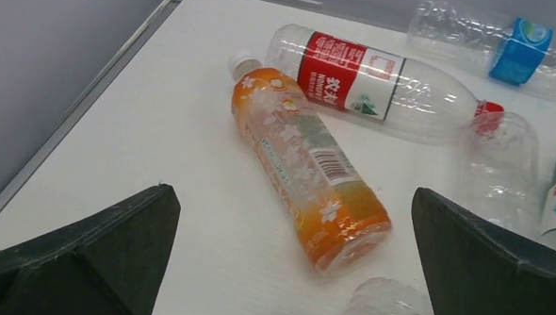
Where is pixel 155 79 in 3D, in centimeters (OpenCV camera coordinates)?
(-12.6, -8.1, 43.3)

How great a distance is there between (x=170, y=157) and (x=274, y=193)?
101 millimetres

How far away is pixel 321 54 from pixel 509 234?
30.1 centimetres

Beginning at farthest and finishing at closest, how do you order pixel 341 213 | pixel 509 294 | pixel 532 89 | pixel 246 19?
pixel 246 19 > pixel 532 89 > pixel 341 213 > pixel 509 294

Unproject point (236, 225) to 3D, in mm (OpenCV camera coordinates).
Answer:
(-33, 54, 331)

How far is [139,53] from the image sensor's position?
45.8 centimetres

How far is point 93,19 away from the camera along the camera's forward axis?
44.1cm

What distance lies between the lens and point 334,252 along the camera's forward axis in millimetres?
268

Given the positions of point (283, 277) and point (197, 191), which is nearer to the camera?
point (283, 277)

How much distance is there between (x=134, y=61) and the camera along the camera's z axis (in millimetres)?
449

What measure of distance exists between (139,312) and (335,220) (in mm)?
166

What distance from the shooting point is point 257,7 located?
1.699 ft

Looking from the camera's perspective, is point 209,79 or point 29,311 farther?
point 209,79

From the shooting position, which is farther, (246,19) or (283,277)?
(246,19)

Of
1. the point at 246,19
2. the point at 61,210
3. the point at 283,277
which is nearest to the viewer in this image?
the point at 283,277

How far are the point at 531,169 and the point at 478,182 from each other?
48mm

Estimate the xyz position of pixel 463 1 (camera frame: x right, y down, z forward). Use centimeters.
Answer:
(22.8, -19.2, 48.1)

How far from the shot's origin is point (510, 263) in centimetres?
7.7

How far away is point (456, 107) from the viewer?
362 millimetres

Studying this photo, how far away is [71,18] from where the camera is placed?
41.0cm

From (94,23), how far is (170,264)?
0.282m

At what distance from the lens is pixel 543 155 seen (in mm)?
381

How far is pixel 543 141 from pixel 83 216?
429 mm
